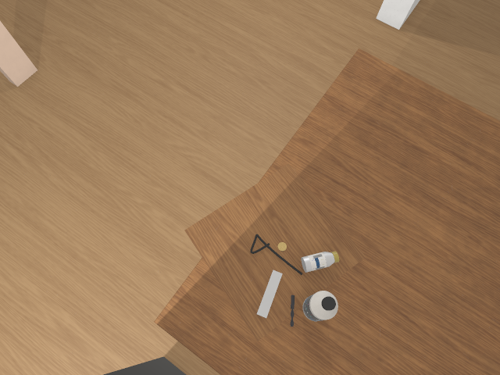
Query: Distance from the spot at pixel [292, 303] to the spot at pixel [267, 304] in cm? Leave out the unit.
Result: 6.7
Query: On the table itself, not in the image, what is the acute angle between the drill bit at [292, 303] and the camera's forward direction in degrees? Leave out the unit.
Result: 0
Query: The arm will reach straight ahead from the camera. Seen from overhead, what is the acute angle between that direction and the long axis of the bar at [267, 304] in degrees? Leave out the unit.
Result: 18
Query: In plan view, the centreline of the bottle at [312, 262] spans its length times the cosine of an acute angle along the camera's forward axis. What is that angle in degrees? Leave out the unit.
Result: 72
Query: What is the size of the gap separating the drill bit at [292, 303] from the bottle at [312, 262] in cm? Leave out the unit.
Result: 6.9
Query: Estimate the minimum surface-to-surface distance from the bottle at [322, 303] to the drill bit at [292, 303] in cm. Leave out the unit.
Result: 2.3
